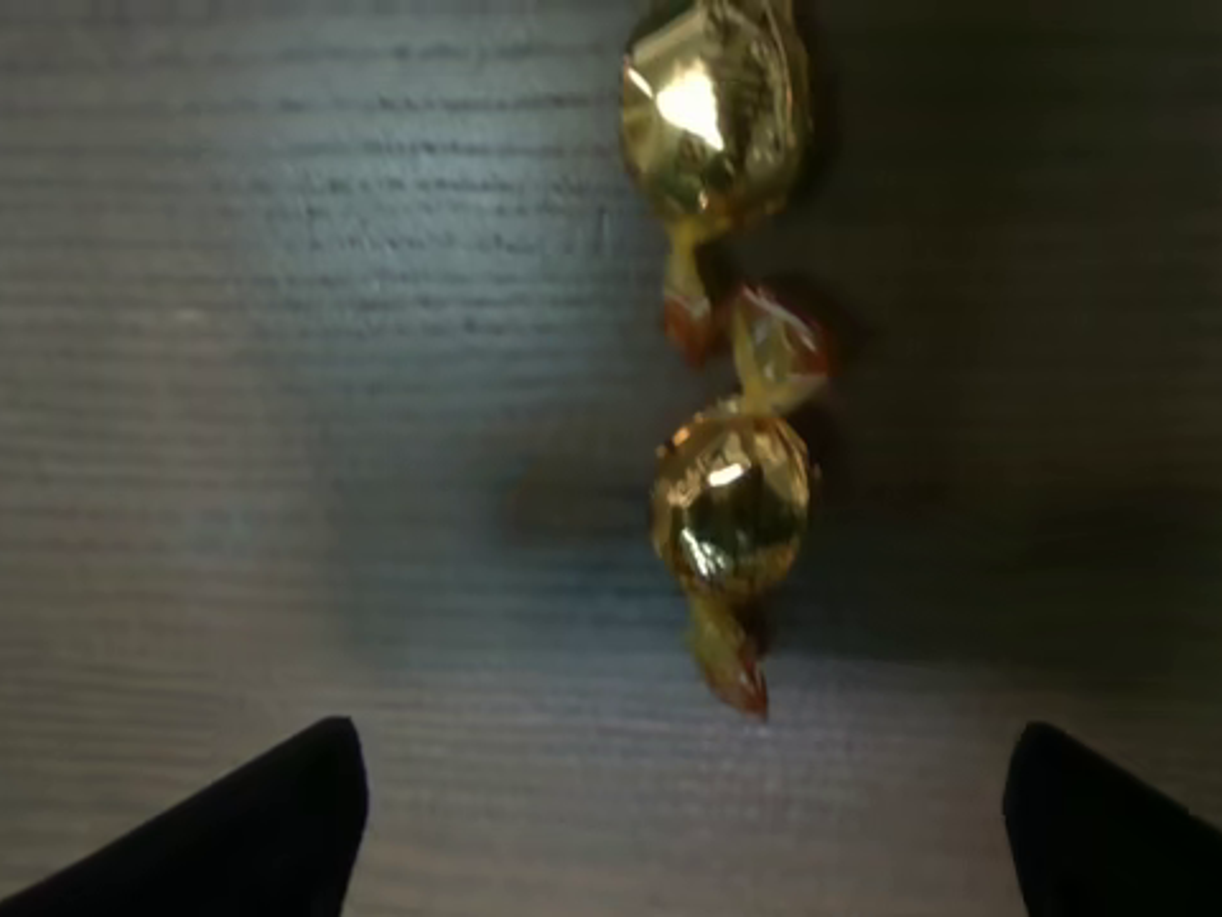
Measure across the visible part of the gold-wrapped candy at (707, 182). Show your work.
Real size: about 1.7 cm
Edge pixels: (637, 182), (793, 182)
Apparent size = 793 - 637 = 156 px
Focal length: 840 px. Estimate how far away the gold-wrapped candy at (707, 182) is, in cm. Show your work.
Distance = focal length * real size / apparent size = 840 * 1.7 / 156 = 9.2 cm
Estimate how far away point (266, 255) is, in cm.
10.8
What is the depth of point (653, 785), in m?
0.132
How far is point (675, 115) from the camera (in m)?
0.088
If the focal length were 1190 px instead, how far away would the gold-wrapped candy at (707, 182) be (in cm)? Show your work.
Distance = focal length * real size / apparent size = 1190 * 1.7 / 156 = 13.0 cm
